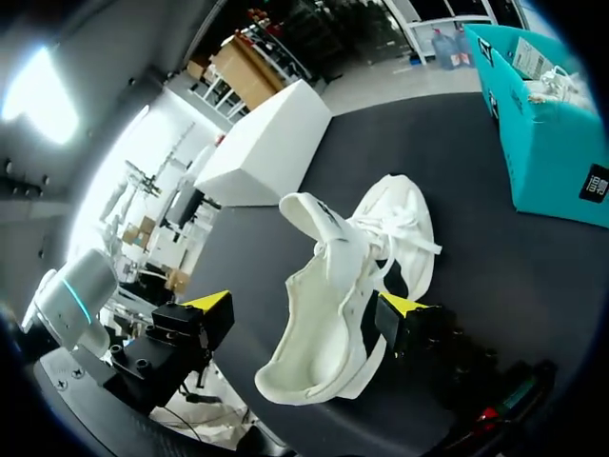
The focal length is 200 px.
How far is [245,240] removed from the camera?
481 millimetres

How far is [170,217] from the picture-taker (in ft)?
5.45

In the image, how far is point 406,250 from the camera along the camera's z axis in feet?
0.57

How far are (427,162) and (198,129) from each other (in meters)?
4.88

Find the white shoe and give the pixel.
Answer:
[333, 271]

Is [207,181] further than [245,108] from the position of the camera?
No

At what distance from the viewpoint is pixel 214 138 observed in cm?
414.4

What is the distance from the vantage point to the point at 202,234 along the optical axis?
9.663 feet

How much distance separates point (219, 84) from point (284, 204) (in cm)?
488.0

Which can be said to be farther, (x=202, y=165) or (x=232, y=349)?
(x=202, y=165)

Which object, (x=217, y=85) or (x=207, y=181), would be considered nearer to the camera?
(x=207, y=181)

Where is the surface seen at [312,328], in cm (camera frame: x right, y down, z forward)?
(0.7, 9.7, 16.8)

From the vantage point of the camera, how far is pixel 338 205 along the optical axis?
0.34 meters

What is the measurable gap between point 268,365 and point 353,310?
97 millimetres

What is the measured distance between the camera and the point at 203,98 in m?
3.63

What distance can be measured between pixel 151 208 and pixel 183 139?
150.9cm

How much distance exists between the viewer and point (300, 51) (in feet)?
8.35

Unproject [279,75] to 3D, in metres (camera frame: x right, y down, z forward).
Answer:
(-0.421, -2.445, 2.651)
